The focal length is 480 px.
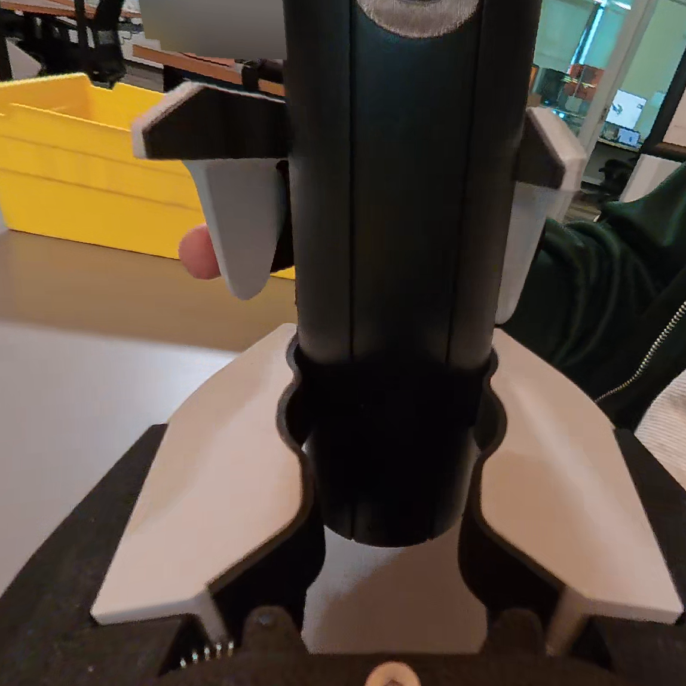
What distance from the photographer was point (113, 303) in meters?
0.374

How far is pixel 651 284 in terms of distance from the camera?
0.383 metres

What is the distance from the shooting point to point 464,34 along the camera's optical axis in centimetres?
7.4

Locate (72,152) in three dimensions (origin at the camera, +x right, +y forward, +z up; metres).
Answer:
(-0.199, 0.400, 0.142)

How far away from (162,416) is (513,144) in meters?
0.247

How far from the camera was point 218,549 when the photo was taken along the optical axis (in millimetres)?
70

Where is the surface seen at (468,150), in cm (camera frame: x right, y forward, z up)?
(2.2, 8.1, 3.2)

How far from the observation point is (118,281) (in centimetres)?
40.1

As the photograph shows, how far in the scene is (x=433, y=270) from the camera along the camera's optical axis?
0.090 meters

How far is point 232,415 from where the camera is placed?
0.097 metres

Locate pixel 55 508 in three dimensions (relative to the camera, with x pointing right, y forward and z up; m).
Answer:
(-0.121, 0.221, -0.072)

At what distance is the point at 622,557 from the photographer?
6.2 cm

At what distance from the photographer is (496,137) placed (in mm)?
81
